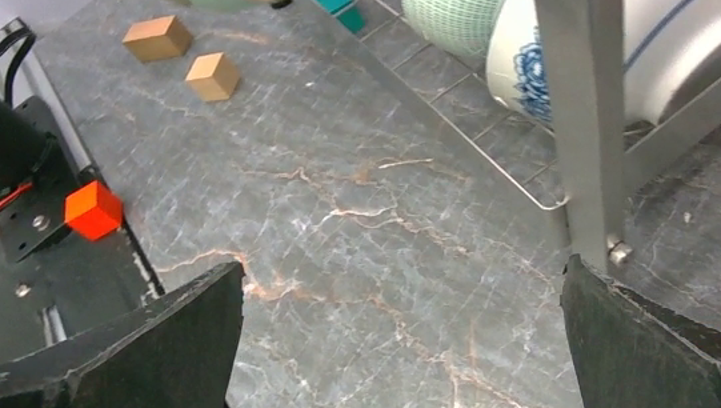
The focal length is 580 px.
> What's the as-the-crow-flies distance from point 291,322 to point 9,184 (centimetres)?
29 cm.
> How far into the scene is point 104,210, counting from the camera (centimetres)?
41 cm.
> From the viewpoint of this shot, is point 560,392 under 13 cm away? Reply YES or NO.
NO.
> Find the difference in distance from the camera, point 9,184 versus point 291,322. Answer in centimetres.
16 cm.
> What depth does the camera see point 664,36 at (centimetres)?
18 cm.
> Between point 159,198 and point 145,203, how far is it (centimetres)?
1 cm.
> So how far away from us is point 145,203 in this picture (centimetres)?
42 cm.
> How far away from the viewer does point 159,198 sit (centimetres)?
42 cm.
